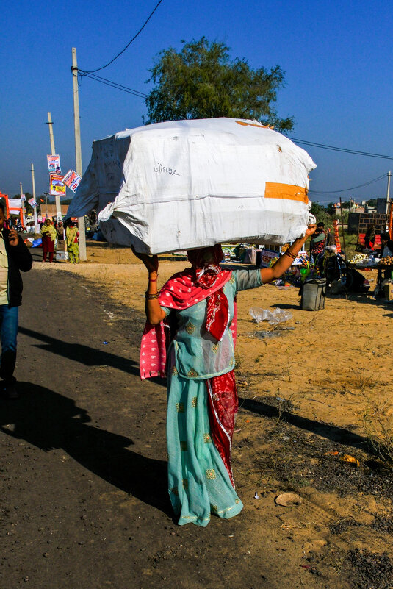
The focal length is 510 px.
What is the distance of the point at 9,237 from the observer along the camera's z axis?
5.16 metres

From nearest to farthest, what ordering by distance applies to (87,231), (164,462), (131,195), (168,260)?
(131,195) < (164,462) < (168,260) < (87,231)

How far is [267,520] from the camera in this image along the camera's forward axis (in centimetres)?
334

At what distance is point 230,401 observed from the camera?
128 inches

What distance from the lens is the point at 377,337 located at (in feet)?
28.0

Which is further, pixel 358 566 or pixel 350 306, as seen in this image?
pixel 350 306

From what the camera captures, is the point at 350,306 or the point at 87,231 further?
the point at 87,231

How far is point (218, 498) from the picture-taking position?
3.29 metres

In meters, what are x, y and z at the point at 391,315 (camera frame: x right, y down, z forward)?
(4.01, 0.42, 10.47)

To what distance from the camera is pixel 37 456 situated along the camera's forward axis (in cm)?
426

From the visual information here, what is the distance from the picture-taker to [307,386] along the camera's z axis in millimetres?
6020

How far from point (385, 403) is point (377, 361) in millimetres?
1741

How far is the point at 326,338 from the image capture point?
27.6 ft

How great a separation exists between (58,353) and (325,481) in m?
4.78

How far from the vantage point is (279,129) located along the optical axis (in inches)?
1046

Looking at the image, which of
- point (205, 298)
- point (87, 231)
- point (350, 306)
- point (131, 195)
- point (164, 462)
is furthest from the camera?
point (87, 231)

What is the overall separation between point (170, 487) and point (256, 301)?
29.7 feet

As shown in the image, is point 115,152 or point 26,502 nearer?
point 115,152

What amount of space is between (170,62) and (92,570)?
87.0ft

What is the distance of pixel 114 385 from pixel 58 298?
21.4 ft

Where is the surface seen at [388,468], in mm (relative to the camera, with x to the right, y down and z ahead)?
(1489, 1341, 3930)

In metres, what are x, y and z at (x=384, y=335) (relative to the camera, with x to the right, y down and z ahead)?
(3.20, 0.70, 8.66)

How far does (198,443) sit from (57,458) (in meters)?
1.61
